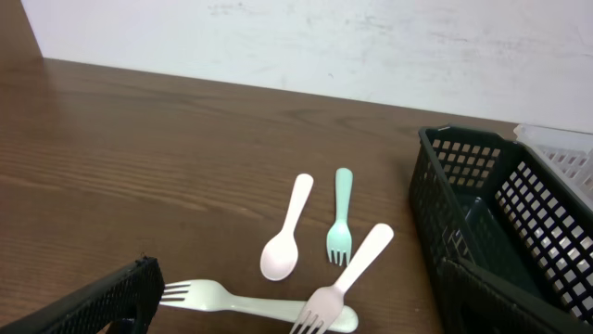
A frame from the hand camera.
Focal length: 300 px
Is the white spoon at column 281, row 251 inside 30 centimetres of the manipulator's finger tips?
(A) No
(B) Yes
B
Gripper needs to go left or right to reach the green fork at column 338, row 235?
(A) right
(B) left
A
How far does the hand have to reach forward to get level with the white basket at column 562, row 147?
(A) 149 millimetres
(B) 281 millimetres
B
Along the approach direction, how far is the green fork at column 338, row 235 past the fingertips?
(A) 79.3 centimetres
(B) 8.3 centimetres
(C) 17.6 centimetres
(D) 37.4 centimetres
C
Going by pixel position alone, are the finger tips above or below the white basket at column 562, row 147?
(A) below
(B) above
A
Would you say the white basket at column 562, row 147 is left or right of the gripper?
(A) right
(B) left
A
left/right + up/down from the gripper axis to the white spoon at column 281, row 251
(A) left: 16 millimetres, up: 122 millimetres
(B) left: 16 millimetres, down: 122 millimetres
B
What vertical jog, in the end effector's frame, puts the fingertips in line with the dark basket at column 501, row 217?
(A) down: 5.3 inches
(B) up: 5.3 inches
A
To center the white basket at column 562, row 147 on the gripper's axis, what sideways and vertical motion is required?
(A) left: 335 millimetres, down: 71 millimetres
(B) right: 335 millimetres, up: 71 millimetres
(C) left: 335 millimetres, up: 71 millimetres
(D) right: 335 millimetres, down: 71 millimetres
D
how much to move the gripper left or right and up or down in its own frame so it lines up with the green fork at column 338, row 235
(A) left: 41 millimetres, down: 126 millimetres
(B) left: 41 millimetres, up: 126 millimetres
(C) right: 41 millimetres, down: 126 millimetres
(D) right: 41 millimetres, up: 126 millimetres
C
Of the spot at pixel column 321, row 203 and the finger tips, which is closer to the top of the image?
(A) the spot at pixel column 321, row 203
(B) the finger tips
A
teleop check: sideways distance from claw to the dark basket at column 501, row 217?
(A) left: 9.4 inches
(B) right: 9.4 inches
B
